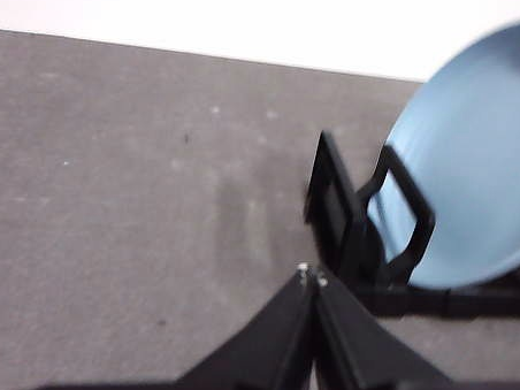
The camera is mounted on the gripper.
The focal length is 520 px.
- sideways offset of the blue plate near (503, 154) from fingertips (mm; count right as positive): 133
- fingertips to the blue plate near (503, 154) along approach axis (mm): 232
